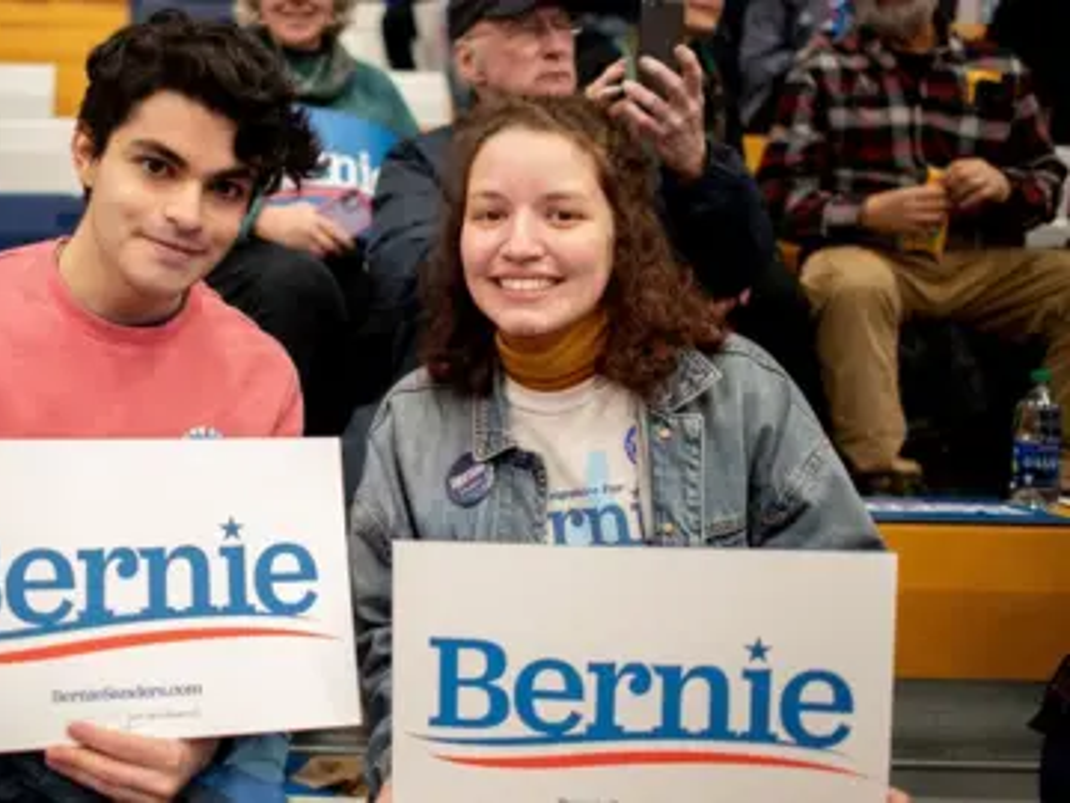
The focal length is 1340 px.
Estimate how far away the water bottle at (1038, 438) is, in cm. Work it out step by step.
Edges: (1042, 367), (1033, 507)
Physical span ≈ 26.7 cm
Span in the image = √((1042 - 1033)² + (507 - 367)²) = 140 px
Depth = focal length × physical span / span in the image = 1340 × 26.7 / 140 = 255.6 cm
